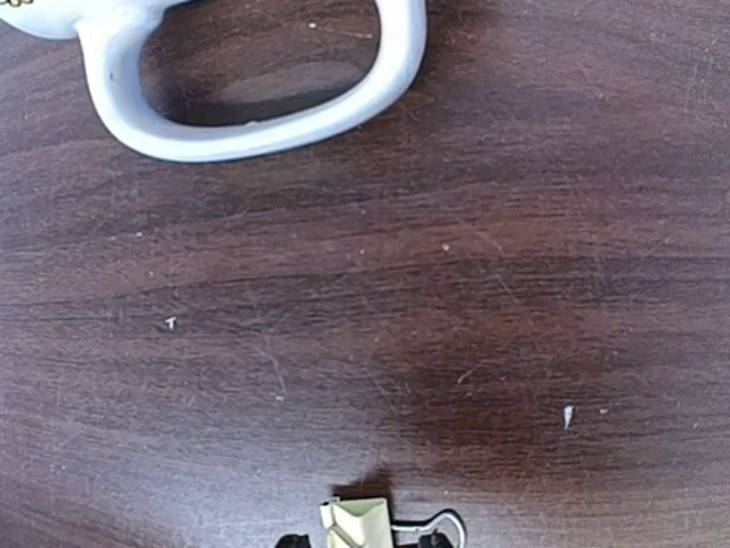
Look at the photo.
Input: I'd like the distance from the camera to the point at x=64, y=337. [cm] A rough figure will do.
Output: 15
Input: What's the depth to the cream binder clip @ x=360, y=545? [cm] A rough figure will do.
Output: 11
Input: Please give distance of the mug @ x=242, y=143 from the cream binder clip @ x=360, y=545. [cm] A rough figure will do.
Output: 10
